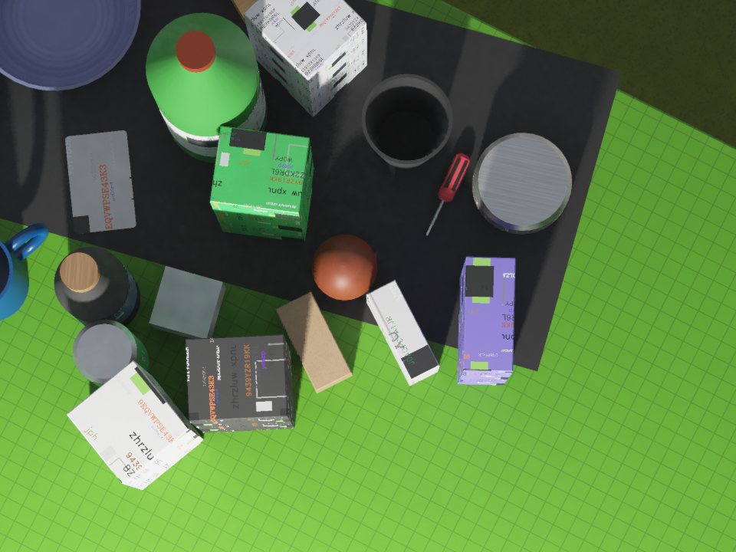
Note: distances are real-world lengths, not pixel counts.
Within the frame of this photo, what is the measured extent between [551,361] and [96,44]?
0.483m

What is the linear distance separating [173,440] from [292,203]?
0.691 ft

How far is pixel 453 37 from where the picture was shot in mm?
2508

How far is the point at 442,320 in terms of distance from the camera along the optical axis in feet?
8.148

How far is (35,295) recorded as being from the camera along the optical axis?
2486 mm

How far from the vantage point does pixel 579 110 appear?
8.208ft

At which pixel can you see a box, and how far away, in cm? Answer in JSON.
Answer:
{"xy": [240, 383], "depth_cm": 227.6}

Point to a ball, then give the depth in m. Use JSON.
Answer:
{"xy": [344, 267], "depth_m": 2.432}

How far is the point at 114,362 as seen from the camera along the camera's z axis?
2346 millimetres

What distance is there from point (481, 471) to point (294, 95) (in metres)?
0.364

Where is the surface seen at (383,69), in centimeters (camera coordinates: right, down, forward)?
(1.4, -18.1, 250.6)

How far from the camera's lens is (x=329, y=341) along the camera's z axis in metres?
2.443

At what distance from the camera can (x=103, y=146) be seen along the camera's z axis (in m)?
2.498

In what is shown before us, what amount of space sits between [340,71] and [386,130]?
0.106 meters

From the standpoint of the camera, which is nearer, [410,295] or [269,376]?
[269,376]

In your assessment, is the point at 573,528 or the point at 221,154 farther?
the point at 573,528

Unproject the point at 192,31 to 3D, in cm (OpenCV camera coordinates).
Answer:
(-13.4, -18.8, 219.4)

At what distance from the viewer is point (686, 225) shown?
2.492 meters
